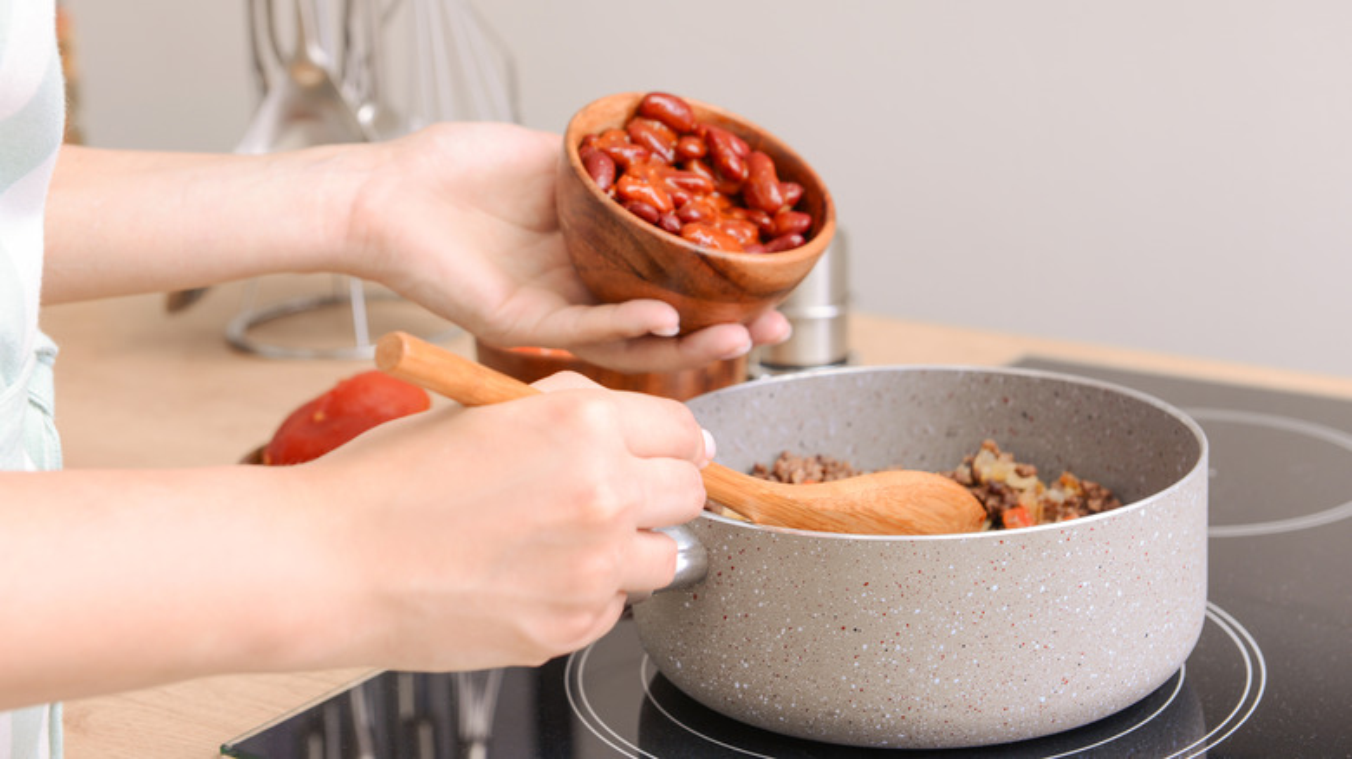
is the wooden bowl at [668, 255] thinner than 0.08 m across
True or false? false
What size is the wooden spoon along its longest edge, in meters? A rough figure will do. 0.27 m
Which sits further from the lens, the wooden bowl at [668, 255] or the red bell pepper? the red bell pepper
